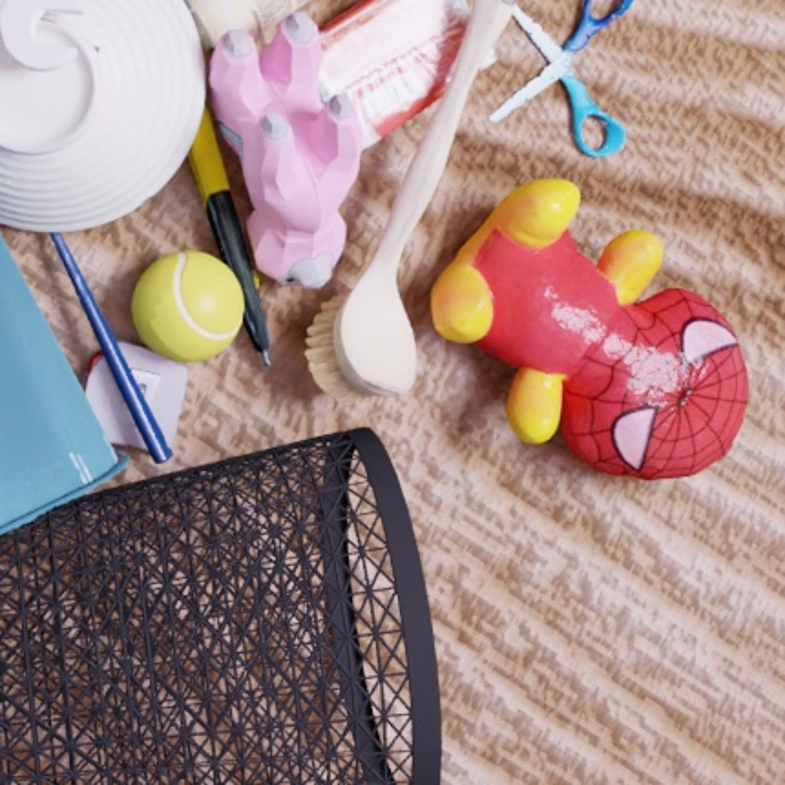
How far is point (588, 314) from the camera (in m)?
0.991
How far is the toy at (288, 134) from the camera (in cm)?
97.4
